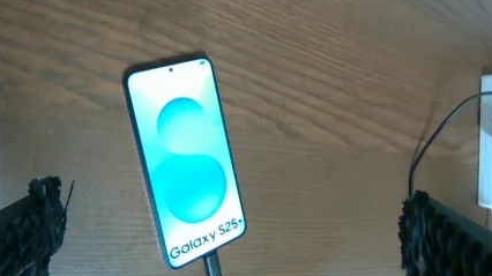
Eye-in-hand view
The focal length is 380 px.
Operator: pointing line of jaws within 4 cm of the phone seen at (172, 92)
Answer yes or no.
Robot: no
Operator: How far forward of the tool tip is the phone, along the tool axis? Reply in plain English.
Robot: 18.9 cm in the pointing direction.
